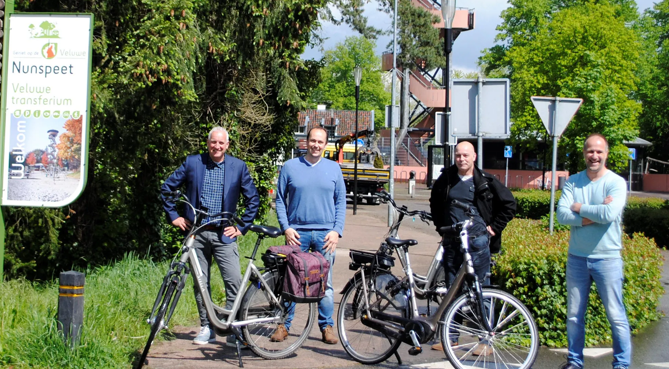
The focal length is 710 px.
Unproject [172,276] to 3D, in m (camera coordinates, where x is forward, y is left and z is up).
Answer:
(5.59, 1.29, -0.73)

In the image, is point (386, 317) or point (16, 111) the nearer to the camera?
point (386, 317)

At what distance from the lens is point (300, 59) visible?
37.5ft

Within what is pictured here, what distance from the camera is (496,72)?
57.2 m

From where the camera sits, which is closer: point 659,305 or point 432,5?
point 659,305

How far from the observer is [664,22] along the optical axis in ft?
196

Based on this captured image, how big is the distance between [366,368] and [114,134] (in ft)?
16.9

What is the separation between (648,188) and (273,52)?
2083 inches

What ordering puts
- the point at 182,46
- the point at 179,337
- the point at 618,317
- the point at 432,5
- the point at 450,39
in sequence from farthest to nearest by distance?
the point at 432,5, the point at 450,39, the point at 182,46, the point at 179,337, the point at 618,317

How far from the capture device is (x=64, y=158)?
7261 mm

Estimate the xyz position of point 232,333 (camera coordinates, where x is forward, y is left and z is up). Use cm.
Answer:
(591, 86, -125)

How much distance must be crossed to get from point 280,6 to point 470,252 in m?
5.58

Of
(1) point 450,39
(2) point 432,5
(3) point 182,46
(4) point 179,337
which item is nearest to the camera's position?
(4) point 179,337

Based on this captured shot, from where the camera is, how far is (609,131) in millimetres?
33324

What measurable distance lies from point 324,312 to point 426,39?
26037 millimetres

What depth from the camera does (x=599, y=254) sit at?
17.7 feet

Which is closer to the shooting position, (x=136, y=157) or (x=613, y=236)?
(x=613, y=236)

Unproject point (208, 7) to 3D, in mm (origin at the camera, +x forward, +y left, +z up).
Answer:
(9710, 1737, 2432)

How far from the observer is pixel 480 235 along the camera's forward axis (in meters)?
6.07

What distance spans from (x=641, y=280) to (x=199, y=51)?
20.5ft

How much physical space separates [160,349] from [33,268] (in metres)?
4.21

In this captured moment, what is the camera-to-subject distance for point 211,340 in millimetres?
6541

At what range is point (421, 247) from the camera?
14.9 metres
